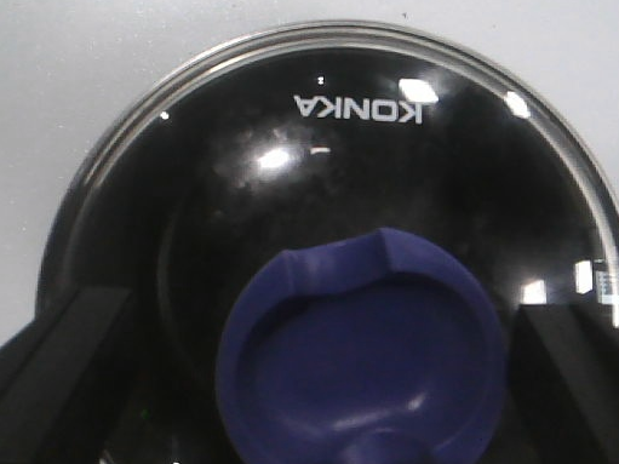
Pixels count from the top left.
i need the depth for point column 546, row 144
No need to be exact. Answer in a sentence.
Answer:
I'd say 170 mm.
i need the depth for point column 565, row 219
No need to be exact. Answer in a sentence.
Answer:
I'd say 172 mm.
i need the depth for point column 13, row 410
No need to be exact. Answer in a sentence.
Answer:
I'd say 78 mm.
i need the depth for point column 121, row 302
No need to be exact. Answer in a sentence.
Answer:
I'd say 101 mm.
